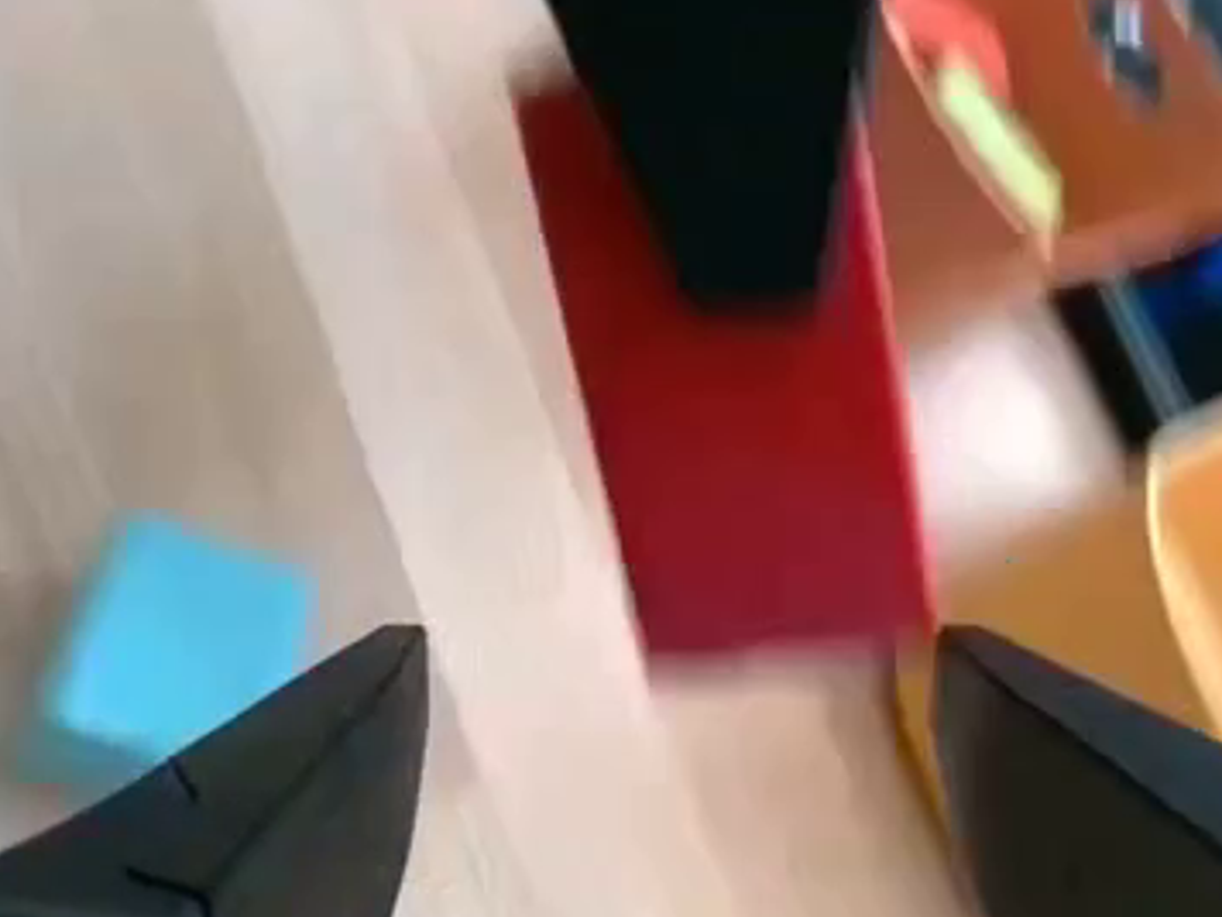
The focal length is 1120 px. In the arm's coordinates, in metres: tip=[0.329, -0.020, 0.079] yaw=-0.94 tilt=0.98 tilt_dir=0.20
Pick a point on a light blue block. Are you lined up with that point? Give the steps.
Light blue block: pixel (173, 650)
Going straight down, the gripper lands at: (680, 662)
Offset right in the image ≈ -0.035 m
Offset up in the image ≈ 0.013 m
Image right, in the arm's axes = (cos(yaw), sin(yaw)) = (cos(-0.94), sin(-0.94)) = (0.590, -0.808)
Image up, in the arm's axes = (-sin(yaw), cos(yaw)) = (0.808, 0.590)
Move = offset right × image right + offset up × image up = -0.035 × (0.590, -0.808) + 0.013 × (0.808, 0.590) = (-0.010, 0.036) m
New position = tip + move = (0.329, -0.020) + (-0.010, 0.036) = (0.319, 0.016) m
Length of the move = √((-0.010)² + 0.036²) = 0.037 m
Lined up (within 0.02 m)? 0.037 ≥ 0.02, so no
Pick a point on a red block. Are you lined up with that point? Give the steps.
Red block: pixel (756, 485)
Going straight down, the gripper lands at: (680, 662)
Offset right in the image ≈ -0.001 m
Offset up in the image ≈ 0.013 m
Image right, in the arm's axes = (cos(yaw), sin(yaw)) = (cos(-0.94), sin(-0.94)) = (0.590, -0.808)
Image up, in the arm's axes = (-sin(yaw), cos(yaw)) = (0.808, 0.590)
Move = offset right × image right + offset up × image up = -0.001 × (0.590, -0.808) + 0.013 × (0.808, 0.590) = (0.010, 0.008) m
New position = tip + move = (0.329, -0.020) + (0.010, 0.008) = (0.339, -0.012) m
Length of the move = √(0.010² + 0.008²) = 0.013 m
Lined up (within 0.02 m)? 0.013 < 0.02, so yes
